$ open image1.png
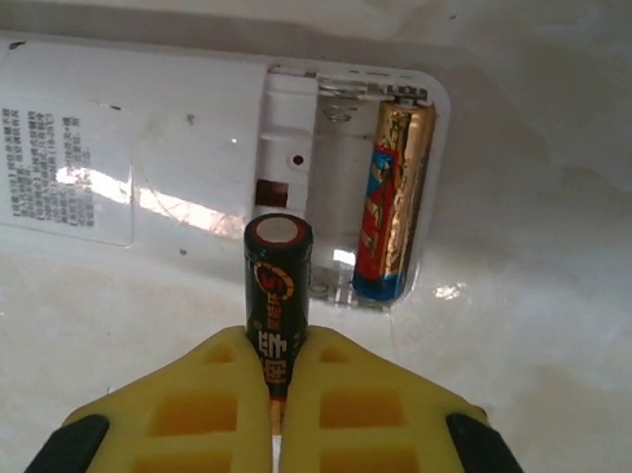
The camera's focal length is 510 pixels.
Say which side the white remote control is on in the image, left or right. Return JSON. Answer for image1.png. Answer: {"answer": "left"}
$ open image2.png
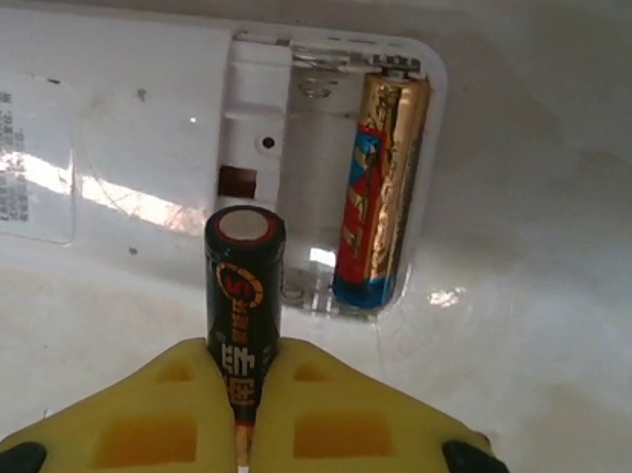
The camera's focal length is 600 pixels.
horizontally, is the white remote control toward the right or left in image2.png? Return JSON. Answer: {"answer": "left"}
